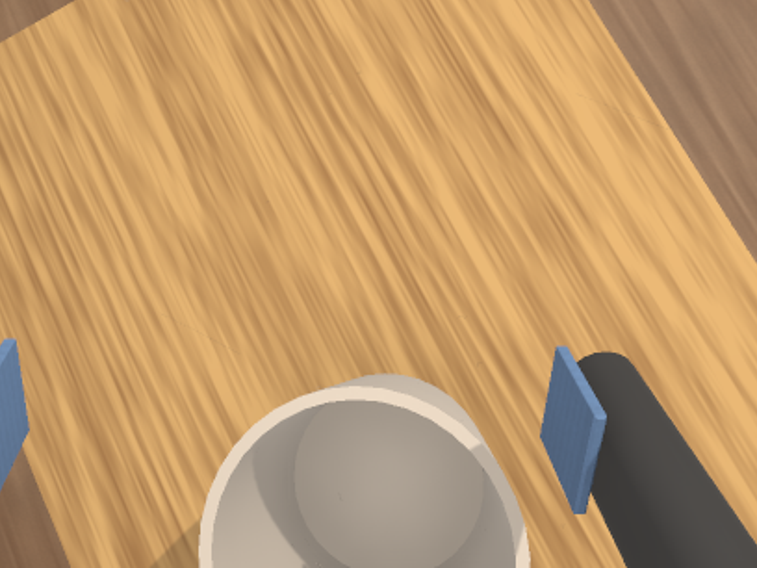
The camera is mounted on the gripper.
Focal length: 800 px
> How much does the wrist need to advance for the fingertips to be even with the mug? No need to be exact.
10 cm.
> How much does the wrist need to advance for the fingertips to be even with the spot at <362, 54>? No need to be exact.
19 cm.
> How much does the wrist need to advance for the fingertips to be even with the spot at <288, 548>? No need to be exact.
7 cm.
